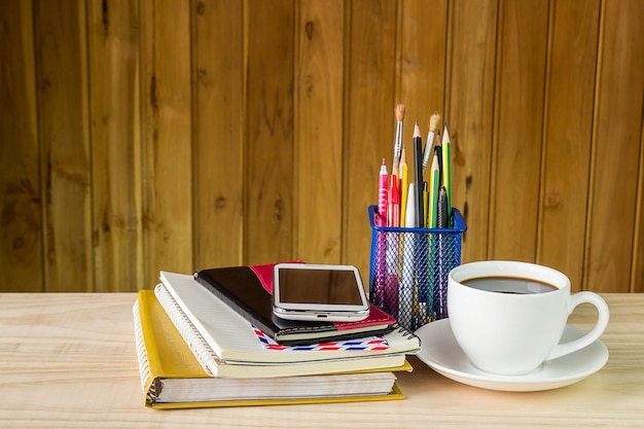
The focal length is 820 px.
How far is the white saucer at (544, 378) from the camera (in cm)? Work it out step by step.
Opposite edges: (417, 352), (606, 363)
Real size parallel to the image plane ≈ 18.6 cm
Size in pixels = sqrt((606 - 417)^2 + (363 - 352)^2) = 189 px
Depth = focal length * real size / size in pixels = 820 * 18.6 / 189 = 80.7 cm
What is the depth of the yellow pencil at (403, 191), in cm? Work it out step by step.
Opposite edges: (403, 146), (404, 227)
Real size parallel to the image plane ≈ 9.3 cm
Size in pixels = sqrt((404 - 403)^2 + (227 - 146)^2) = 81 px
Depth = focal length * real size / size in pixels = 820 * 9.3 / 81 = 94.1 cm
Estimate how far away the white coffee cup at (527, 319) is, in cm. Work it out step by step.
Opposite edges: (448, 318), (609, 318)
Real size parallel to the image plane ≈ 15.1 cm
Size in pixels = 609 - 448 = 161 px
Depth = focal length * real size / size in pixels = 820 * 15.1 / 161 = 76.9 cm
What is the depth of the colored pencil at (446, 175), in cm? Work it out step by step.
Opposite edges: (445, 124), (447, 226)
Real size parallel to the image plane ≈ 11.8 cm
Size in pixels = sqrt((447 - 445)^2 + (226 - 124)^2) = 102 px
Depth = focal length * real size / size in pixels = 820 * 11.8 / 102 = 94.9 cm
